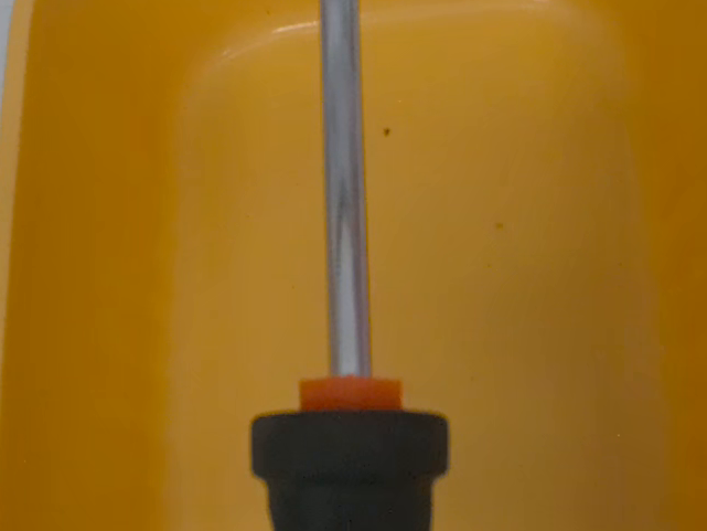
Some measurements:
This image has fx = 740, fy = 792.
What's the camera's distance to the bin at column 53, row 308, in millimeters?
171 millimeters

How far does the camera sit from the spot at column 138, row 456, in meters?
0.196 meters

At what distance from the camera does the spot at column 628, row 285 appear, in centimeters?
19.6 centimeters

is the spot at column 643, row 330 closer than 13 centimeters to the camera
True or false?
false

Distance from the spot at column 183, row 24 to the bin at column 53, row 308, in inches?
3.6 inches

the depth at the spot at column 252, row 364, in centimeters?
20.8 centimeters

